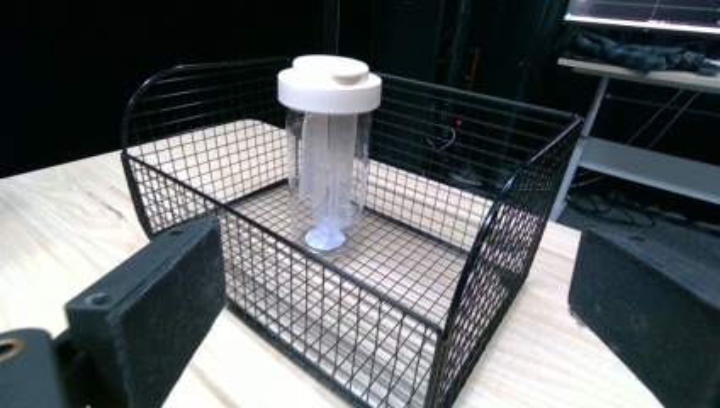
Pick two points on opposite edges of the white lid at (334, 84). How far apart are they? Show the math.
True size ≈ 7.9 cm
Endpoints: (279, 84), (381, 84)
Apparent size = 381 - 279 = 102 px
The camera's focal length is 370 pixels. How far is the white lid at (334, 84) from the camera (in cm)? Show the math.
Depth = focal length · true size / apparent size = 370 · 7.9 / 102 = 28.7 cm
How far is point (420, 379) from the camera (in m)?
0.262
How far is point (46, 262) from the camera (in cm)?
34.3
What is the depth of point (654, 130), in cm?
158.5
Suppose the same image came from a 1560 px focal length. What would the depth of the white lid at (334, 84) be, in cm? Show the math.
Depth = focal length · true size / apparent size = 1560 · 7.9 / 102 = 120.8 cm
